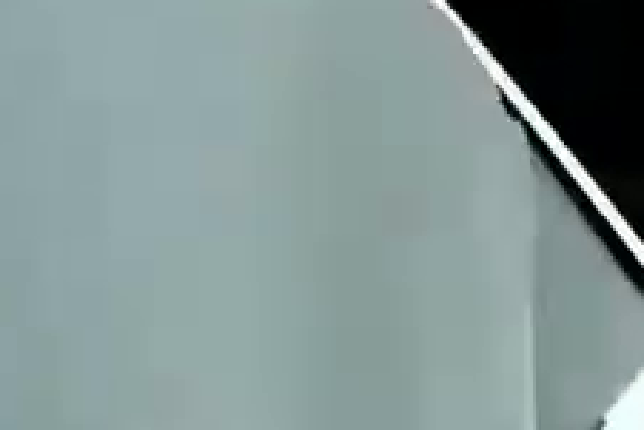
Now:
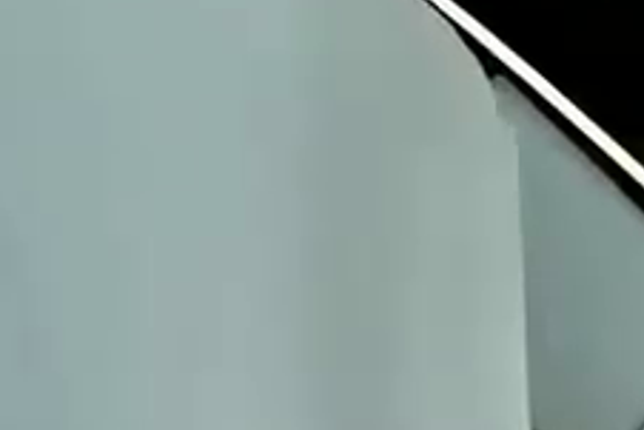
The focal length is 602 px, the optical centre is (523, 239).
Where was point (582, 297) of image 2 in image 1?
[533, 321]
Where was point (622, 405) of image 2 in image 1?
out of view
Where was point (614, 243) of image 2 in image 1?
[572, 272]
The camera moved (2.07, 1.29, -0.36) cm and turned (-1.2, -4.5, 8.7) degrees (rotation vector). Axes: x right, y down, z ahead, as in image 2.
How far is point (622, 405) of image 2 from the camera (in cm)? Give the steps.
Same point in image 1: out of view, so can't triangulate
Estimated depth ≈ 161.6 cm
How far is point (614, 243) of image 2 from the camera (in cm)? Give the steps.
Same point in image 1: (572, 272)
Lens distortion: small
Without the rotation = (572, 272) rotated by (1.2, 4.5, -8.7) degrees = (623, 248)
Shift in x = 623 - 614 = 9 px, too small to triangulate
Estimated depth ≈ 153.1 cm
